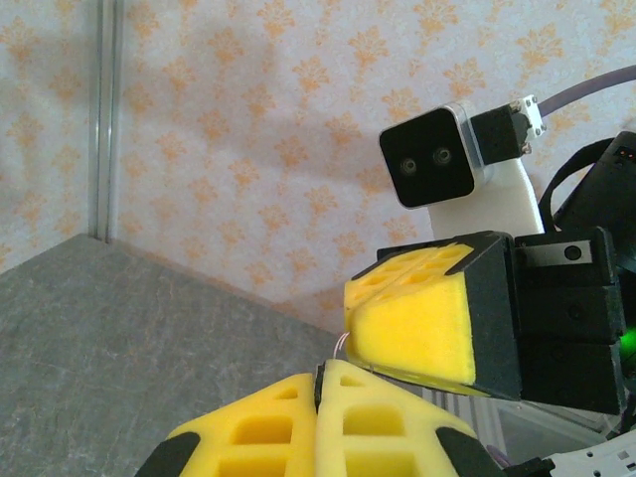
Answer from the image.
Estimate the distance that separates the spot at pixel 335,277 and the spot at pixel 83,193. [m]
~0.499 metres
Estimate the distance that separates the spot at pixel 220,337 and the spot at pixel 174,121. [m]
~0.375 metres
Estimate the distance that separates the spot at pixel 102,341 and the spot at pixel 506,211. [m]
~0.568 metres
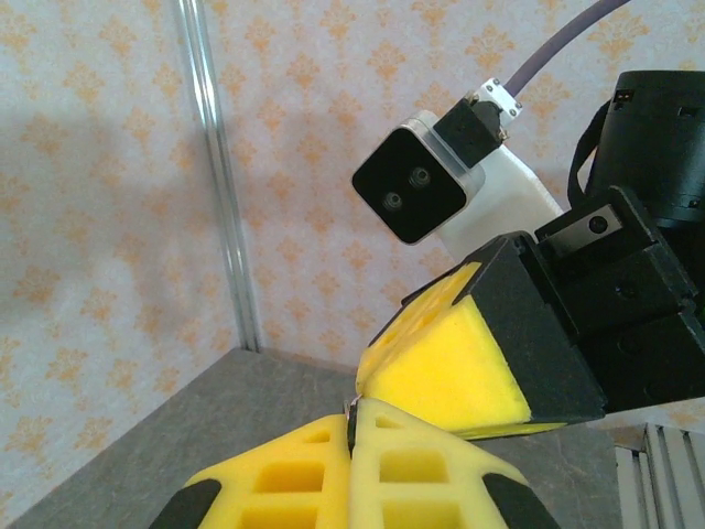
Estimate the distance that separates the spot at pixel 390,341 and the spot at pixel 401,79. [m]
~0.567 metres
Estimate the distance that separates the spot at pixel 586,47 and the spot at pixel 164,251. [m]
~0.684 metres
Estimate the distance that separates the spot at pixel 29,317 and the spot at pixel 427,123. [m]
~0.609 metres
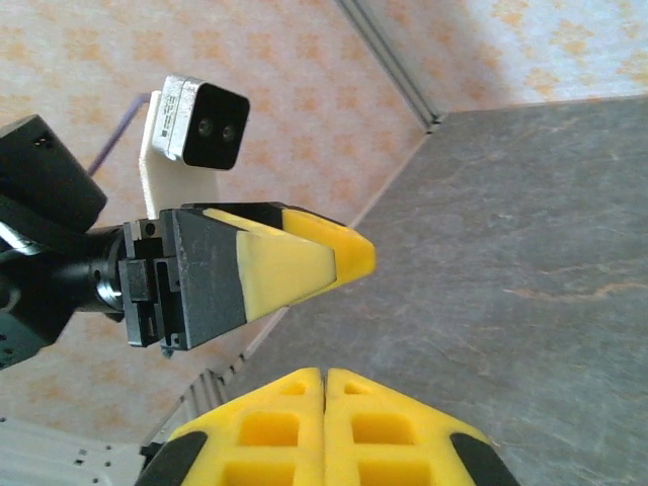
Estimate the distance that separates the spot at pixel 199,356 and the spot at pixel 477,99. [m]
~0.744 metres
Estimate the distance that separates the spot at pixel 507,42 and the spot at pixel 338,78. [m]
~0.317 metres
Estimate the distance that separates the spot at pixel 630,381 and the spot at pixel 25,239. [m]
~0.442 metres
